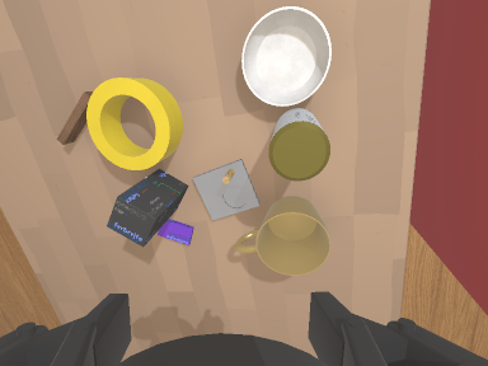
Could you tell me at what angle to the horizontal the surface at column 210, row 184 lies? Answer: roughly 0°
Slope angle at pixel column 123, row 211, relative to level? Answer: roughly 0°
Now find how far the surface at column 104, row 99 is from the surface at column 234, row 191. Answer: roughly 0.204 m
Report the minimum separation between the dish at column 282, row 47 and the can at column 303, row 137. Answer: roughly 0.006 m
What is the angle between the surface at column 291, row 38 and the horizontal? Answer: roughly 0°
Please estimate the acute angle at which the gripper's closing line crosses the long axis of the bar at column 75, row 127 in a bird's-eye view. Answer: roughly 47°
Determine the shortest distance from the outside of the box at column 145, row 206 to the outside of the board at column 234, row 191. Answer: roughly 0.013 m
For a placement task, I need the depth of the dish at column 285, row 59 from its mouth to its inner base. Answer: roughly 0.025 m
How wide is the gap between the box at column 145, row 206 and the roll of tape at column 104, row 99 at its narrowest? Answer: roughly 0.012 m
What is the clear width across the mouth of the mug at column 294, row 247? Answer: roughly 0.088 m
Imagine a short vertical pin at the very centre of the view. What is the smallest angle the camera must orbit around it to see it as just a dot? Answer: roughly 21°
